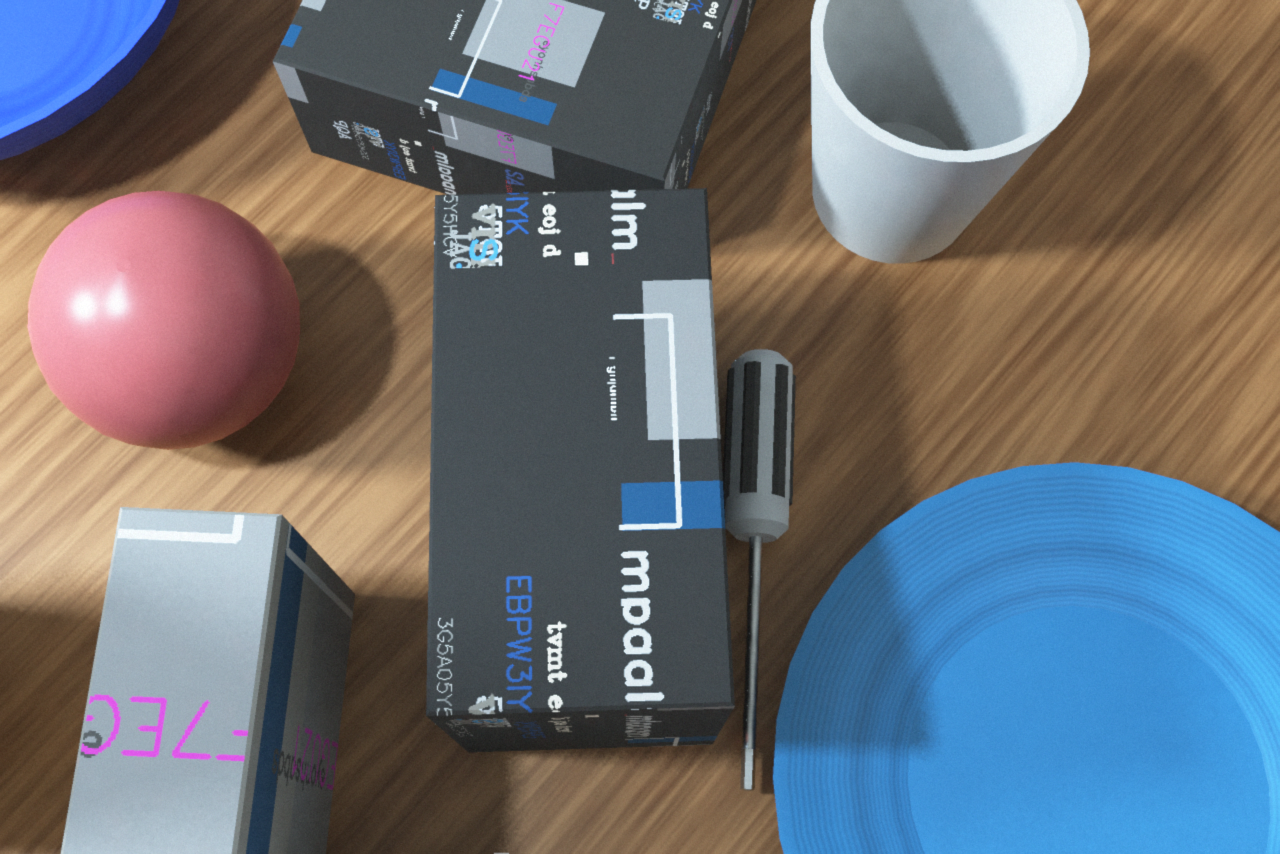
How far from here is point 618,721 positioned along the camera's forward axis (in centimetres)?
30.1

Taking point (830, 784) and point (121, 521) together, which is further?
point (830, 784)

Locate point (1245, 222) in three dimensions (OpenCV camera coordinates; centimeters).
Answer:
(17.9, -6.0, 40.7)

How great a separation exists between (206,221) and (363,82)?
0.189ft

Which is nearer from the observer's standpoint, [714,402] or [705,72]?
[714,402]

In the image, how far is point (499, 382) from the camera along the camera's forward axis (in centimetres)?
30.3

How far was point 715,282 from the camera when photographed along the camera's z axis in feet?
1.310

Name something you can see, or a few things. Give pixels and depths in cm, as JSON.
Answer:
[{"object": "box", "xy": [576, 474], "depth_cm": 29.7}, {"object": "ball", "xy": [164, 320], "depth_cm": 32.6}]

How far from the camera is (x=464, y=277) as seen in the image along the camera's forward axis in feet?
1.021

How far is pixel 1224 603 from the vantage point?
36.0cm

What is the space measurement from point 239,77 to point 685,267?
7.26 inches

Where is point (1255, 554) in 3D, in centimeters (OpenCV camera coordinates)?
(16.0, 3.3, 35.9)

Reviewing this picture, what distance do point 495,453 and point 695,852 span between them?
0.123m

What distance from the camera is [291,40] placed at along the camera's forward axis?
36.7 cm

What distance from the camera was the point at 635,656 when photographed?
284 mm

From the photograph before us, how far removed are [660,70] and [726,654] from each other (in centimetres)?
16.3

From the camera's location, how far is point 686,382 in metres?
0.304
